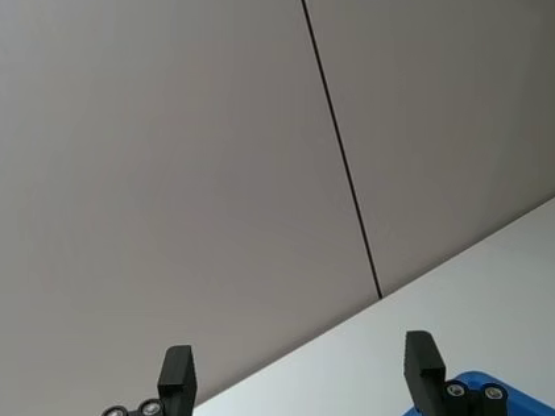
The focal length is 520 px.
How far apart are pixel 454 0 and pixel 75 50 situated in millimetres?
423

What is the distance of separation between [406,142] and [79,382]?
42.3 cm

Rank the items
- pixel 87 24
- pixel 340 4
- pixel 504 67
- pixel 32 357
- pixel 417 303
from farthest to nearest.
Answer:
pixel 504 67, pixel 417 303, pixel 340 4, pixel 32 357, pixel 87 24

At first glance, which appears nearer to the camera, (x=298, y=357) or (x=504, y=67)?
(x=298, y=357)

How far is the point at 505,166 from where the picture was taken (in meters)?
0.68

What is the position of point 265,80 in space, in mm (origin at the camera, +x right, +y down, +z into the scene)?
(-12, -126, 508)

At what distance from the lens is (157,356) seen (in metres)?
0.51

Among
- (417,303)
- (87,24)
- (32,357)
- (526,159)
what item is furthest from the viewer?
(526,159)

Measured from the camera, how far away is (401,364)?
1.650ft

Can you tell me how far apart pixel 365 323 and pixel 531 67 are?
15.59 inches

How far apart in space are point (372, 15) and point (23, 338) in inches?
18.31

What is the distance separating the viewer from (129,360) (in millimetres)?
501

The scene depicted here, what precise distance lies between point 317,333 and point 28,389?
294mm

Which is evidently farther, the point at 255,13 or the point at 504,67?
the point at 504,67

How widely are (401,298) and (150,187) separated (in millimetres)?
311

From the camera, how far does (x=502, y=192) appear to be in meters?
0.68

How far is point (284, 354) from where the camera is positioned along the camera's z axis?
0.58 meters

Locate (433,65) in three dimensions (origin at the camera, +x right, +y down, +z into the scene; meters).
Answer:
(0.180, -0.166, 0.594)

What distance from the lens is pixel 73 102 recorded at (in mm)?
435

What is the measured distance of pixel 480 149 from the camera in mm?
651

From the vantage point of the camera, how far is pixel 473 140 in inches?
25.34

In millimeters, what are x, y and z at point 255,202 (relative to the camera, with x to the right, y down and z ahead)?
(-23, -6, 528)
